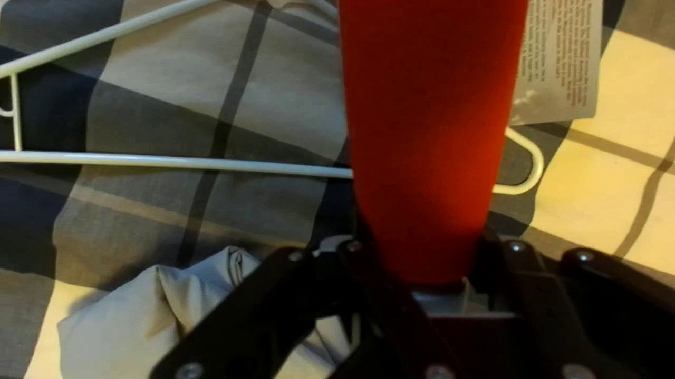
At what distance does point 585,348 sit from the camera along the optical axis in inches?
2.96

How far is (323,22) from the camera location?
25.7 centimetres

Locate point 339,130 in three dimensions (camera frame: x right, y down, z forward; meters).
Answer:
(0.000, -0.043, 0.271)

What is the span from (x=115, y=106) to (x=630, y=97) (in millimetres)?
364

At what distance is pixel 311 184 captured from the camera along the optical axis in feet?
0.90

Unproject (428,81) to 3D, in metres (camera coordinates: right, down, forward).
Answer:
(0.023, -0.028, 0.099)

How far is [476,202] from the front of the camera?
0.416 feet

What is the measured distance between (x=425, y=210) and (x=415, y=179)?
0.044 ft

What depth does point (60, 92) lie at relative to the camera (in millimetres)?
245

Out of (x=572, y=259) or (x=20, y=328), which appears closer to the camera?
(x=572, y=259)

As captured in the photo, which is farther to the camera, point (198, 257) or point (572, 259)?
point (198, 257)

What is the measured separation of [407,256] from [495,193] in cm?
18.3

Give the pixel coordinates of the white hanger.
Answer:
(184,162)

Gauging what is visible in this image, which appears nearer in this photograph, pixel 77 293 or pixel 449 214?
pixel 449 214

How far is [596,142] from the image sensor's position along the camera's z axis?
29.3cm

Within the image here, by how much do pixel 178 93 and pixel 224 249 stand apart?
106 mm

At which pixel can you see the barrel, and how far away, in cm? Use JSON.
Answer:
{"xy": [432, 78], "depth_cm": 9.8}

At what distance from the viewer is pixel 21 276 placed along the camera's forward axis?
10.61 inches

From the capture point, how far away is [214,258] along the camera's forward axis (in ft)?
0.81
